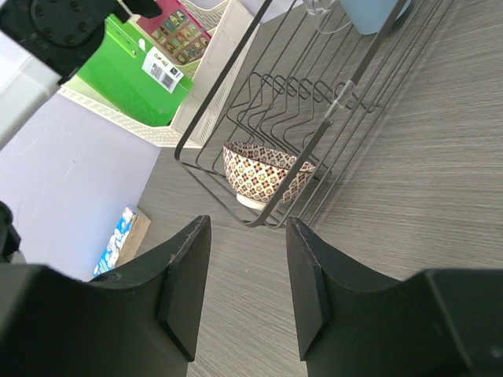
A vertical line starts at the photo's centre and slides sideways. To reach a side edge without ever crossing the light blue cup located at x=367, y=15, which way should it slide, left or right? left
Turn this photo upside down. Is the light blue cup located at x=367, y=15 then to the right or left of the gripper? left
